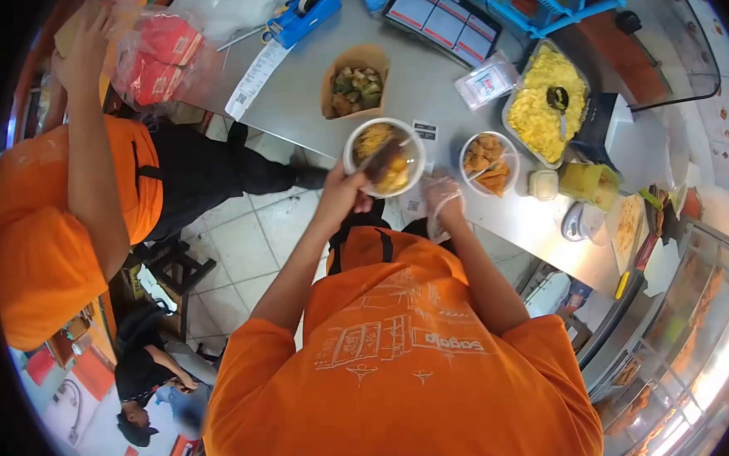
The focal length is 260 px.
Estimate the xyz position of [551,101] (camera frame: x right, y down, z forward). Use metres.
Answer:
(0.401, -0.277, 0.393)

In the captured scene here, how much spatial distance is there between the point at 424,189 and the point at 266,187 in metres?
0.709

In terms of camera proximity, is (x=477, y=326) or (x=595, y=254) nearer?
(x=477, y=326)

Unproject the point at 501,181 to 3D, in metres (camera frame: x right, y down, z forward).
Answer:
(0.266, -0.090, 0.442)

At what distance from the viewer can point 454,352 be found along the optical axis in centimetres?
24.4

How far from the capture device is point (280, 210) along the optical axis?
1.370 metres

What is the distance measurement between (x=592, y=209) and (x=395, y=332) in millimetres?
633

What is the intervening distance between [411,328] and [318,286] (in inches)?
9.22

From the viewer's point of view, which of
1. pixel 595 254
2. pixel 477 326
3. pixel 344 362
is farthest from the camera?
pixel 595 254

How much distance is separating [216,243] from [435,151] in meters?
1.449

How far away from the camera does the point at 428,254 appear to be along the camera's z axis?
518mm

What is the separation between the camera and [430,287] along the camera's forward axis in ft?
1.225

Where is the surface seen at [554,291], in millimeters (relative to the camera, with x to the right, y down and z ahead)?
(1136, 392, 1192)

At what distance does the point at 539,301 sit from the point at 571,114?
3.938 feet

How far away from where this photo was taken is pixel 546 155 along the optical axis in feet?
1.473

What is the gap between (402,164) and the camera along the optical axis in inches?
15.27

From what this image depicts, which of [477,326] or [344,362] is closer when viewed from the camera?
[344,362]

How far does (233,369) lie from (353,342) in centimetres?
15.8

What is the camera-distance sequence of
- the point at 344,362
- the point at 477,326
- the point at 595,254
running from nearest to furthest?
the point at 344,362, the point at 477,326, the point at 595,254

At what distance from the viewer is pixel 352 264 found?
19.42 inches

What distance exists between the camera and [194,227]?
4.582ft

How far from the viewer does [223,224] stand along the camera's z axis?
1.384 m
